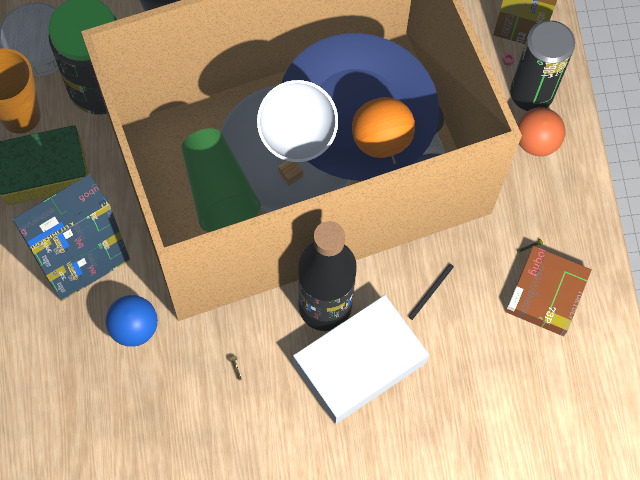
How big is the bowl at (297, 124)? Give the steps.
Real size ~ 8.5 cm
Endpoints: (297, 80), (297, 161)
Size in the image = 161 - 80 = 81 px
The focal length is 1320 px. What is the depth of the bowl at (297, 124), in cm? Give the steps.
Depth = focal length * real size / size in the image = 1320 * 8.5 / 81 = 138.5 cm
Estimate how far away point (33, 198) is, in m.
1.512
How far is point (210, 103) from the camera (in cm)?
156.0
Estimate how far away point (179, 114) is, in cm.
155.4
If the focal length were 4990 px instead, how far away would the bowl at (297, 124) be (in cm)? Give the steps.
Depth = focal length * real size / size in the image = 4990 * 8.5 / 81 = 523.6 cm
